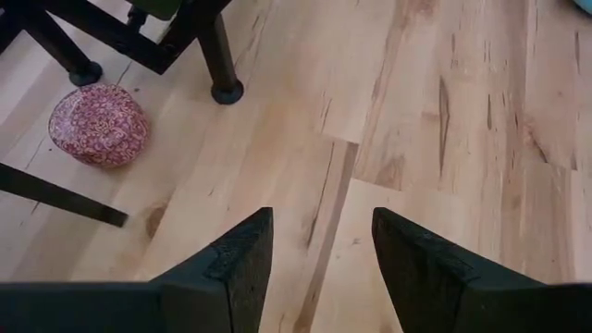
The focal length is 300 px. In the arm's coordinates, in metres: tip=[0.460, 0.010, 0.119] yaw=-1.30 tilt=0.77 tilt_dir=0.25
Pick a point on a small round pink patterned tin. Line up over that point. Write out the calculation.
Small round pink patterned tin: pixel (97, 119)
Going straight down, the gripper lands at: (310, 263)
Offset right in the image ≈ -0.156 m
Offset up in the image ≈ 0.094 m
Image right, in the arm's axes = (cos(yaw), sin(yaw)) = (cos(-1.30), sin(-1.30)) = (0.267, -0.964)
Image up, in the arm's axes = (-sin(yaw), cos(yaw)) = (0.964, 0.267)
Move = offset right * image right + offset up * image up = -0.156 * (0.267, -0.964) + 0.094 * (0.964, 0.267) = (0.049, 0.175) m
Goal = tip + move = (0.460, 0.010) + (0.049, 0.175) = (0.509, 0.185) m
Length of the move = sqrt(0.049^2 + 0.175^2) = 0.182 m
Lined up to begin with (within 0.02 m)? 0.182 >= 0.02, so no
